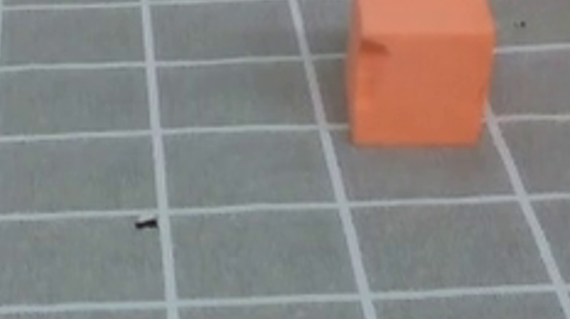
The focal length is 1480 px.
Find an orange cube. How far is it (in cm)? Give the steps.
Position in the image: (423, 35)
Opposite edges: (350, 57), (493, 62)
Span in pixels = sqrt((493 - 350)**2 + (62 - 57)**2) = 143 px
Actual span ~ 3.9 cm
Depth = focal length * actual span / span in pixels = 1480 * 3.9 / 143 = 40.4 cm
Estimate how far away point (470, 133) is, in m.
0.432
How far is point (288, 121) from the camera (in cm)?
44.8
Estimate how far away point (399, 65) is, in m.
0.418
